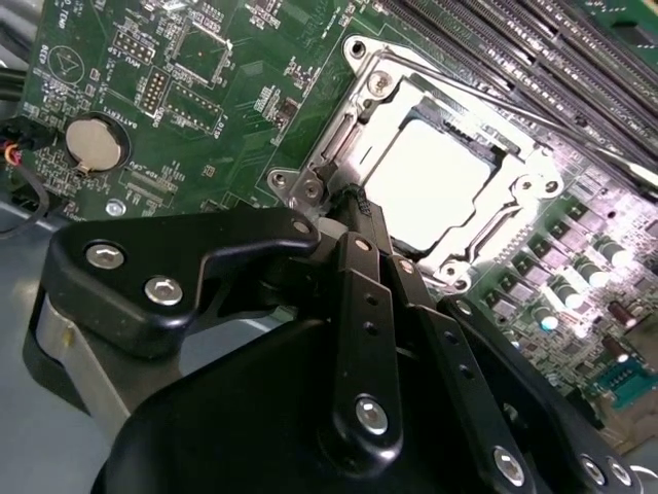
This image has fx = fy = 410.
The estimated distance from the spot at 51,297 to the cpu located at 432,175 is 0.13 metres.
Looking through the camera, the spot at 210,294 is about 0.10 metres away.
Judging by eye, the cpu located at 432,175 is 0.16 metres from the camera.
Taking depth into account, the spot at 116,226 and the green motherboard located at 206,61 are 0.09 metres apart.
From the camera's viewpoint, the farther of the green motherboard located at 206,61 and the spot at 51,297 is the green motherboard located at 206,61.
